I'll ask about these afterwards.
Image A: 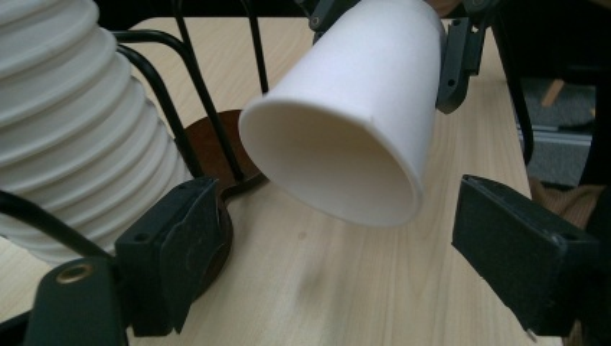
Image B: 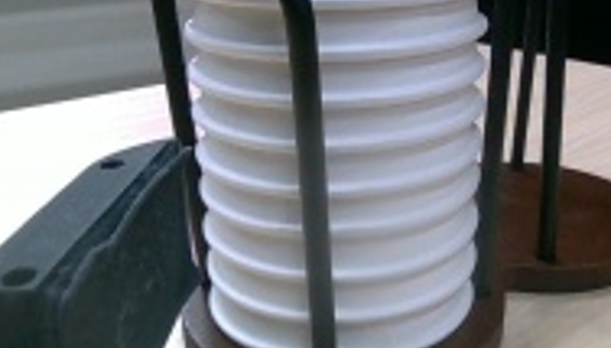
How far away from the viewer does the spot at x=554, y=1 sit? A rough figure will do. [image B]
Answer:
About 22 cm from the camera.
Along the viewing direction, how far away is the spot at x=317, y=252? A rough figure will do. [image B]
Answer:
18 cm.
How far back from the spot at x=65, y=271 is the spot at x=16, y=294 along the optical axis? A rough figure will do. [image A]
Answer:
Around 15 cm deeper.
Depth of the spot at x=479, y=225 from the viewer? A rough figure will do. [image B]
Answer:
I'd say 22 cm.
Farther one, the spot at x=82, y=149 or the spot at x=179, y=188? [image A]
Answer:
The spot at x=82, y=149 lies farther out.
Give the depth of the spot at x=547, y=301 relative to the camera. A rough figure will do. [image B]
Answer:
Depth: 25 cm.
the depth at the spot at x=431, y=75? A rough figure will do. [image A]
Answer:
Looks like 13 cm.
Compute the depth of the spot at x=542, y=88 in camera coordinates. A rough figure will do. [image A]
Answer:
The depth is 138 cm.
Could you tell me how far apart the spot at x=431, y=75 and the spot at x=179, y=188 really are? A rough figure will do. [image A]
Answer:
Looks like 11 cm.
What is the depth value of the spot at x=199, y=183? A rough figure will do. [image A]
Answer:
It's roughly 9 cm from the lens.
